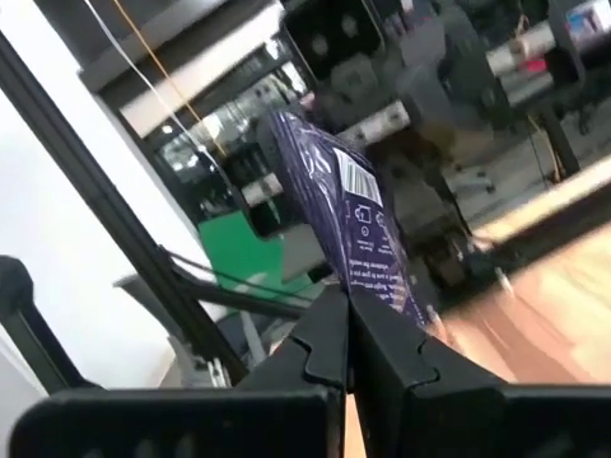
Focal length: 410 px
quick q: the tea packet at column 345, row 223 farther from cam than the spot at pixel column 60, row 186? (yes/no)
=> no
